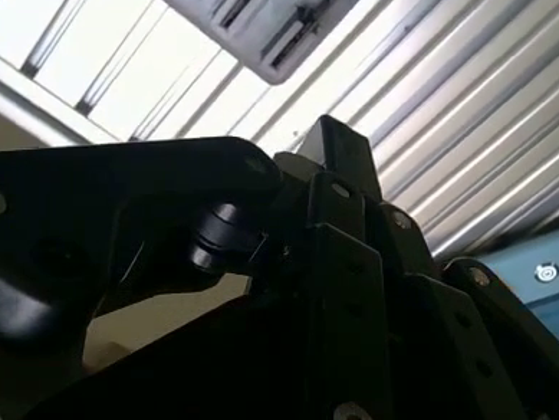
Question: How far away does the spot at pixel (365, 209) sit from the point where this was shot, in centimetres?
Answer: The spot at pixel (365, 209) sits about 12.6 centimetres away.

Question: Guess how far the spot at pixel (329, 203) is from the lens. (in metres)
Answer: The spot at pixel (329, 203) sits about 0.110 metres away.

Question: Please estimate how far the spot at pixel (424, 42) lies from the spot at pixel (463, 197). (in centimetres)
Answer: approx 11.9 centimetres

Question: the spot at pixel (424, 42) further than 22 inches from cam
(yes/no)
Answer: No.

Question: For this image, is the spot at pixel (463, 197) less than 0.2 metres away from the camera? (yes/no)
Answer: No.

